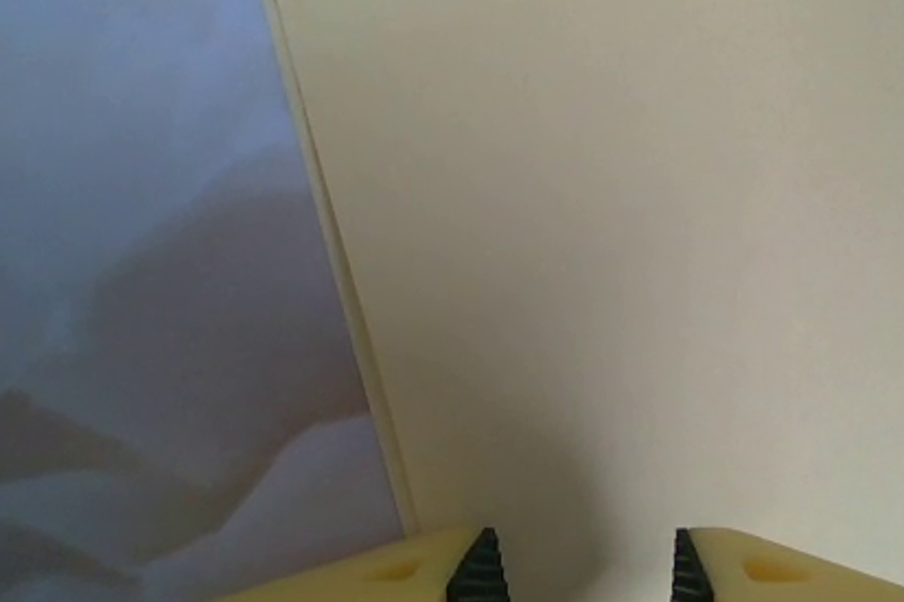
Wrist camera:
What is the depth gap between the gripper fingertips and the strip at pixel (655, 158), along the approach direction only?

1.0 in

tell me up or down in the wrist image to point at the strip at pixel (655, 158)

up

Which side of the fingers is the strip at pixel (655, 158) on, and how far over?

0.3 in to the right

